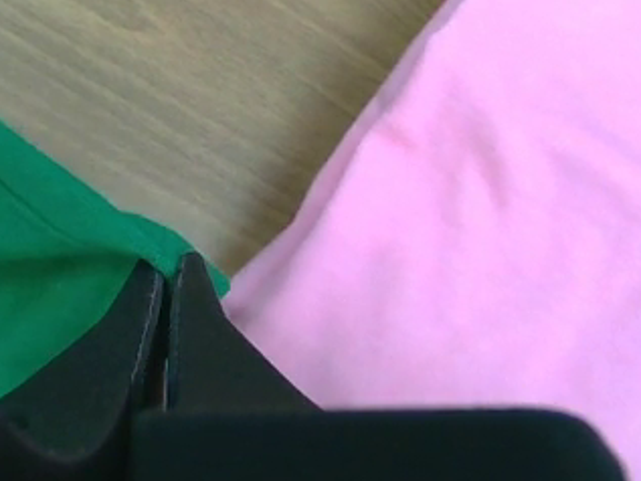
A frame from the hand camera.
### Need depth of the spot at (263, 370) from the camera.
roughly 9.3 centimeters

### please estimate depth for the spot at (290, 108)
roughly 27.3 centimeters

### Need depth of the spot at (85, 275) from the camera.
roughly 23.1 centimeters

### What is the true 3D distance from the spot at (551, 324) to the spot at (85, 275)?
roughly 12.9 centimeters

